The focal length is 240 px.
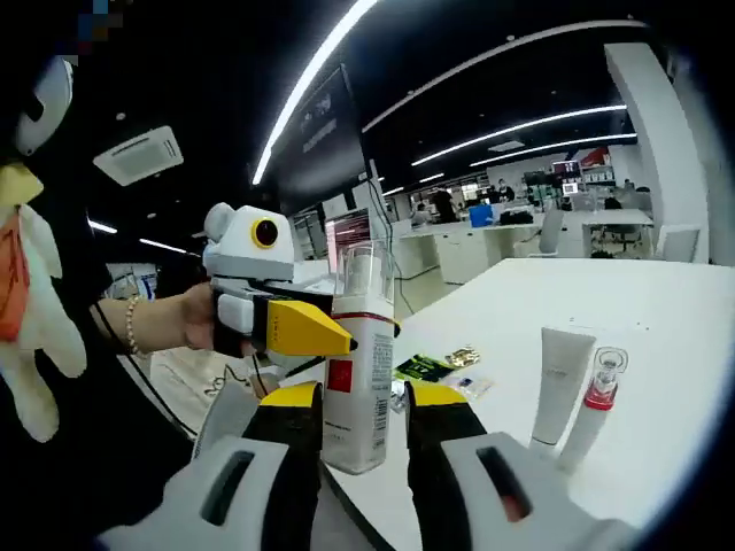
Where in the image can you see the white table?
(655, 310)

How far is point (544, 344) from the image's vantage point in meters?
0.186

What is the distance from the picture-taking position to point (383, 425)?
3.94 inches

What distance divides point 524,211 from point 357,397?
280.6cm

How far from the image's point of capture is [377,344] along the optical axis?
109 mm

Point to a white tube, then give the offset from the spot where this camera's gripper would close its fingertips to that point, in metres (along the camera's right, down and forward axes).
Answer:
[559, 367], offset (0.183, 0.035, 0.042)

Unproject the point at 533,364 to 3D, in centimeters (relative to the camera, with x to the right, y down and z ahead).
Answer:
(33.3, 17.3, 37.0)

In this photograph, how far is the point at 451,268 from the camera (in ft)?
10.020

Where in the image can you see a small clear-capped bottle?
(597, 402)

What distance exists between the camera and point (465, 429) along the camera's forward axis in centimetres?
6.4

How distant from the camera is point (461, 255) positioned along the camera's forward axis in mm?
2856

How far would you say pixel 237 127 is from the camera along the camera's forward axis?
7.597ft

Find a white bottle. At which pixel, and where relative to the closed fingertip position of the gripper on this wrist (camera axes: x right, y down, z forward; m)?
[358,396], offset (-0.014, -0.002, -0.029)

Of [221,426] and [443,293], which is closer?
[221,426]

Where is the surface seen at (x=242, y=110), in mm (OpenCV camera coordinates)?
(-1387, -1905, 2046)

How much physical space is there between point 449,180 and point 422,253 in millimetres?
2512

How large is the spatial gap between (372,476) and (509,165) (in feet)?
20.778

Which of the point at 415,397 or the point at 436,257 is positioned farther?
the point at 436,257

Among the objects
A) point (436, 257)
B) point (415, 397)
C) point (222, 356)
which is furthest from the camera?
point (436, 257)

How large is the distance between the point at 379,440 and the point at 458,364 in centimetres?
43.0

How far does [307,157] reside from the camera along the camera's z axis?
73.5 centimetres
